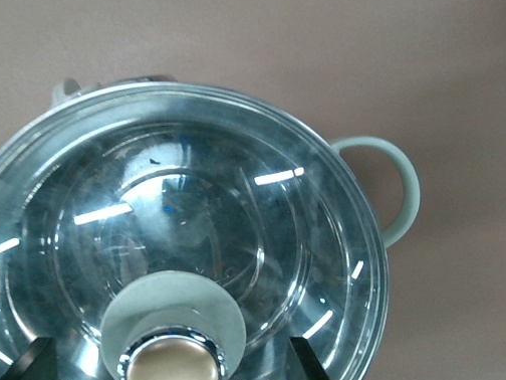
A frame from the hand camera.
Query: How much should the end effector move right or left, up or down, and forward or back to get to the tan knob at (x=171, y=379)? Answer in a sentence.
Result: It needs 0.0 centimetres to the left, 1.1 centimetres down and 0.7 centimetres back.
